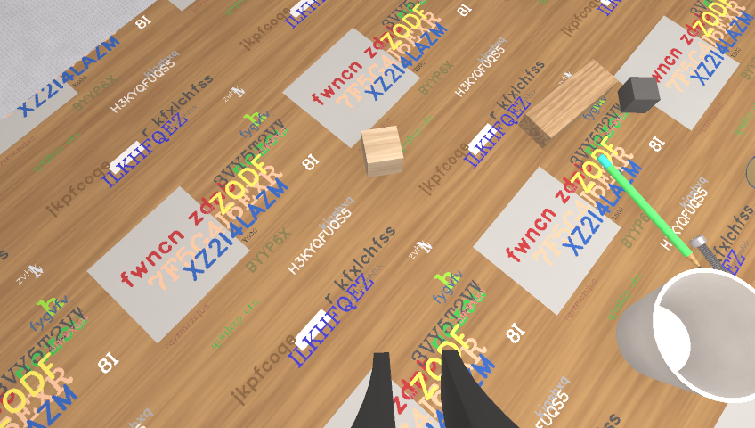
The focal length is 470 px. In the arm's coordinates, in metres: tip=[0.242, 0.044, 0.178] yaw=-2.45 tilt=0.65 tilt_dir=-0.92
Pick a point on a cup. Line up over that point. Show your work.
Cup: pixel (694, 334)
Going straight down, the gripper lands at: (381, 371)
Offset right in the image ≈ 0.263 m
Offset up in the image ≈ 0.023 m
Image right, in the arm's axes = (cos(yaw), sin(yaw)) = (cos(-2.45), sin(-2.45)) = (-0.770, -0.638)
Image up, in the arm's axes = (-sin(yaw), cos(yaw)) = (0.638, -0.770)
Move = offset right · image right + offset up · image up = 0.263 · (-0.770, -0.638) + 0.023 · (0.638, -0.770) = (-0.188, -0.186) m
New position = tip + move = (0.242, 0.044) + (-0.188, -0.186) = (0.054, -0.142) m
Length of the move = √((-0.188)² + (-0.186)²) = 0.264 m
Lined up to begin with (within 0.02 m)? 0.264 ≥ 0.02, so no
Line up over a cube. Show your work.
Cube: pixel (382, 151)
Going straight down, the gripper lands at: (381, 371)
Offset right in the image ≈ 0.005 m
Offset up in the image ≈ 0.184 m
Image right, in the arm's axes = (cos(yaw), sin(yaw)) = (cos(-2.45), sin(-2.45)) = (-0.770, -0.638)
Image up, in the arm's axes = (-sin(yaw), cos(yaw)) = (0.638, -0.770)
Move = offset right · image right + offset up · image up = 0.005 · (-0.770, -0.638) + 0.184 · (0.638, -0.770) = (0.114, -0.145) m
New position = tip + move = (0.242, 0.044) + (0.114, -0.145) = (0.356, -0.101) m
Length of the move = √(0.114² + (-0.145)²) = 0.184 m
Lined up to begin with (within 0.02 m)? 0.184 ≥ 0.02, so no
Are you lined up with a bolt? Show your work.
Bolt: pixel (707, 252)
Going straight down, the gripper lands at: (381, 371)
Offset right in the image ≈ 0.292 m
Offset up in the image ≈ 0.093 m
Image right, in the arm's axes = (cos(yaw), sin(yaw)) = (cos(-2.45), sin(-2.45)) = (-0.770, -0.638)
Image up, in the arm's axes = (-sin(yaw), cos(yaw)) = (0.638, -0.770)
Move = offset right · image right + offset up · image up = 0.292 · (-0.770, -0.638) + 0.093 · (0.638, -0.770) = (-0.166, -0.258) m
New position = tip + move = (0.242, 0.044) + (-0.166, -0.258) = (0.076, -0.214) m
Length of the move = √((-0.166)² + (-0.258)²) = 0.307 m
Lined up (within 0.02 m)? 0.307 ≥ 0.02, so no
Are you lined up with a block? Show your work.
Block: pixel (567, 102)
Going straight down, the gripper lands at: (381, 371)
Offset right in the image ≈ 0.183 m
Offset up in the image ≈ 0.237 m
Image right, in the arm's axes = (cos(yaw), sin(yaw)) = (cos(-2.45), sin(-2.45)) = (-0.770, -0.638)
Image up, in the arm's axes = (-sin(yaw), cos(yaw)) = (0.638, -0.770)
Move = offset right · image right + offset up · image up = 0.183 · (-0.770, -0.638) + 0.237 · (0.638, -0.770) = (0.010, -0.299) m
New position = tip + move = (0.242, 0.044) + (0.010, -0.299) = (0.252, -0.255) m
Length of the move = √(0.010² + (-0.299)²) = 0.299 m
Lined up (within 0.02 m)? 0.299 ≥ 0.02, so no
